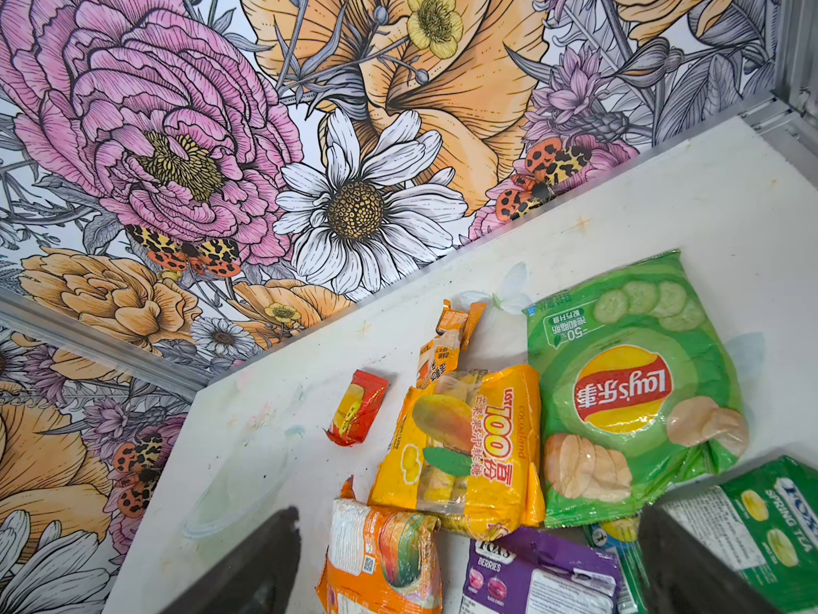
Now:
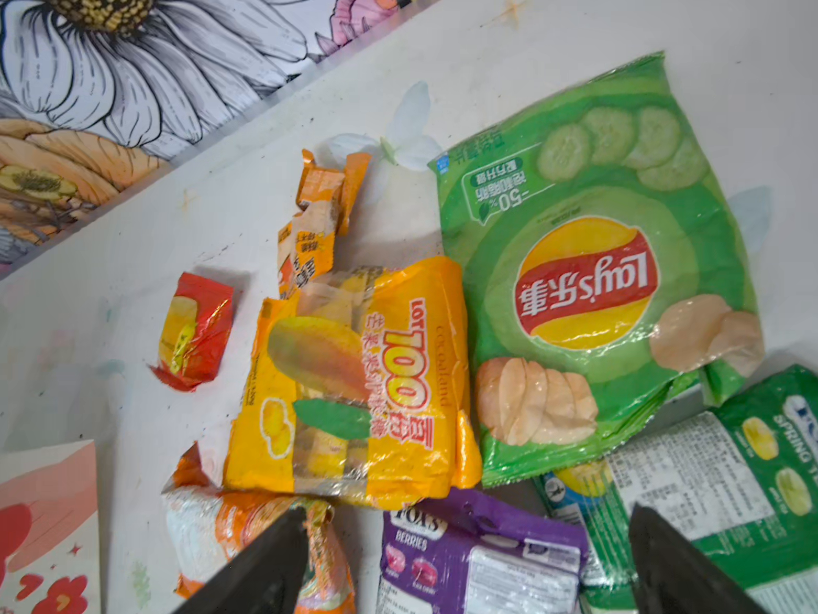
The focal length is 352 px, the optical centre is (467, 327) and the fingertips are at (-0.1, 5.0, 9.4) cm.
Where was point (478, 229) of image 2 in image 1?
[553, 351]
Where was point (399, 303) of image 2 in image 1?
[497, 391]
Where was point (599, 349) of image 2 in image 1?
[632, 433]
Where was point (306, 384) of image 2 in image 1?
[433, 437]
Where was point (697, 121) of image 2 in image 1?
[705, 290]
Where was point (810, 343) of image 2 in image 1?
[803, 444]
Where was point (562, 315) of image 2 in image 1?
[606, 408]
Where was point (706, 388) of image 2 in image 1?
[709, 463]
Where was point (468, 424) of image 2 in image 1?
[536, 474]
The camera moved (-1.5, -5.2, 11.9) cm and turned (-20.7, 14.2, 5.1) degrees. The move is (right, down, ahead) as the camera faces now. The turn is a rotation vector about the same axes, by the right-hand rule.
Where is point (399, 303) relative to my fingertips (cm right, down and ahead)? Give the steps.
Match in image 1: (497, 391)
Lens distortion: small, but non-square pixels can throw off triangulation
Depth ~ 21.5 cm
Right of the camera ~ -4.1 cm
Down from the camera ~ -1.3 cm
Offset = (right, down, depth) - fingertips = (-4.1, -1.3, 21.5) - (-0.1, 5.0, 9.4) = (-4.0, -6.3, 12.1) cm
Between the fingers? no
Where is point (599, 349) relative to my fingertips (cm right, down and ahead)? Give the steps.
Match in image 1: (632, 433)
Lens distortion: small
Without the rotation = (632, 433) rotated by (20.7, -14.2, -5.1) degrees = (533, 290)
Disparity in x = 533 - 599 = -66 px
Pixels from centre = 533 - 467 = 66 px
Depth = (focal length * move right - pixels from centre * move ahead) / disparity = (352 * (-1.5) - 66 * 11.9) / (-66) = (-528 - 785.4) / (-66) = -1313.4 / (-66) = 19.9 cm
Right of the camera = (x - centre x) * depth / focal length = (599 - 467) * 19.9 / 352 = 7.5 cm
Down from the camera = (y - centre y) * depth / focal length = (349 - 327) * 19.9 / 352 = 1.2 cm
Offset = (right, down, depth) - fingertips = (7.5, 1.2, 19.9) - (-0.1, 5.0, 9.4) = (7.6, -3.8, 10.5) cm
Between the fingers? no
